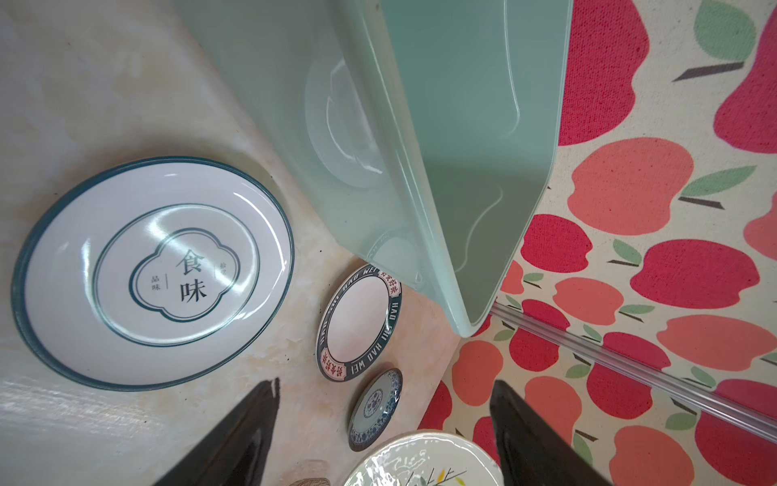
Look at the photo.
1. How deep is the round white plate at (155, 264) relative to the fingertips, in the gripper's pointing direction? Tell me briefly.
Around 11.8 cm to go.
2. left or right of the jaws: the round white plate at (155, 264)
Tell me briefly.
From what I can see, left.
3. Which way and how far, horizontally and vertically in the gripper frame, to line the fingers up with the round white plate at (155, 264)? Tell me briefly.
Move the gripper 17.8 cm left and 2.4 cm down.
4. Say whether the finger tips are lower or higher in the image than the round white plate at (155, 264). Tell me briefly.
In the image, the finger tips appear lower than the round white plate at (155, 264).
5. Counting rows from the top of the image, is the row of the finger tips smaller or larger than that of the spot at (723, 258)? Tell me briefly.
The row number is larger for the finger tips.
